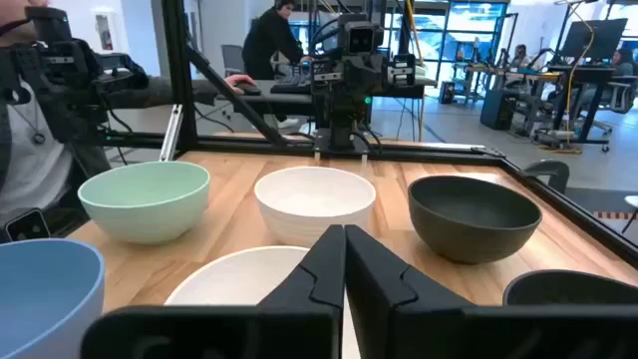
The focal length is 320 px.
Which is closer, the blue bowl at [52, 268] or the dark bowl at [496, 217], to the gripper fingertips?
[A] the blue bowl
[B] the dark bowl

A

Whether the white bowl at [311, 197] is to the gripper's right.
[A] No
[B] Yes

A

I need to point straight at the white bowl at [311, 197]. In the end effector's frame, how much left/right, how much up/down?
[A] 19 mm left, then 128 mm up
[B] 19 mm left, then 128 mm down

B

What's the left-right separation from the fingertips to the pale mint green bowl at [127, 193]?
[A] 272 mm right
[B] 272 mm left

B

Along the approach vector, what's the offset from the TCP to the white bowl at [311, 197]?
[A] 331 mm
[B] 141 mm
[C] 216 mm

A

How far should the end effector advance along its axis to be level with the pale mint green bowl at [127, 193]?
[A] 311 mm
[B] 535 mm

A

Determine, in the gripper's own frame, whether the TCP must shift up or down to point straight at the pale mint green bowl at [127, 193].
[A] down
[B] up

A

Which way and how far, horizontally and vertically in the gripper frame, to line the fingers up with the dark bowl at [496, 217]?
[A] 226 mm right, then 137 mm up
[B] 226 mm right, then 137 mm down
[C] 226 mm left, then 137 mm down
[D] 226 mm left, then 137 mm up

B

